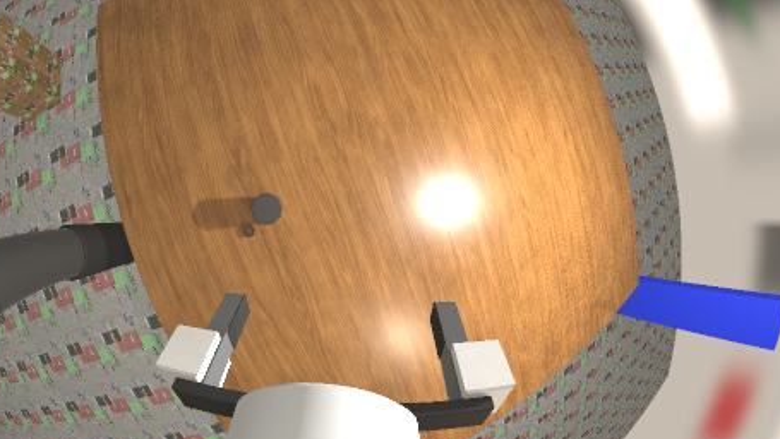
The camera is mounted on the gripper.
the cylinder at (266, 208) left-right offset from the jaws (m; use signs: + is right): -0.107
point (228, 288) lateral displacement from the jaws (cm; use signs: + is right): -18.4
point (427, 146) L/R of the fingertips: right
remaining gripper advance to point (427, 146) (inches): 14.8
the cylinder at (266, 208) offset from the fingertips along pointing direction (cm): 21.7
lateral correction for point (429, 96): right
